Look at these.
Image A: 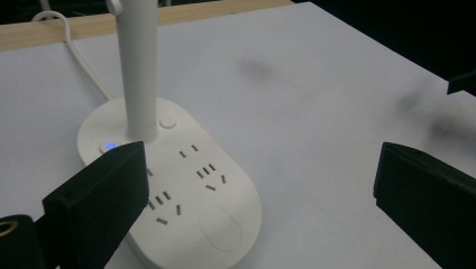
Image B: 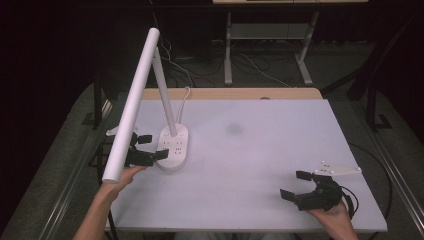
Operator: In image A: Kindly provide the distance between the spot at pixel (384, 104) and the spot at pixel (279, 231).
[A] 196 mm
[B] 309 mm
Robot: B
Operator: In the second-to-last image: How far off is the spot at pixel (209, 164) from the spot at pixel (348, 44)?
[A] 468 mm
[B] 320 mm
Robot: A
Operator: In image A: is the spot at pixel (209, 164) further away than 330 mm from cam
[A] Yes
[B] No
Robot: B
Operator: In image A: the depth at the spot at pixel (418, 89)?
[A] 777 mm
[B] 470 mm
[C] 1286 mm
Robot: B
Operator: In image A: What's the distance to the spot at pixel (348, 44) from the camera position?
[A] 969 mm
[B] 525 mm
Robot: B
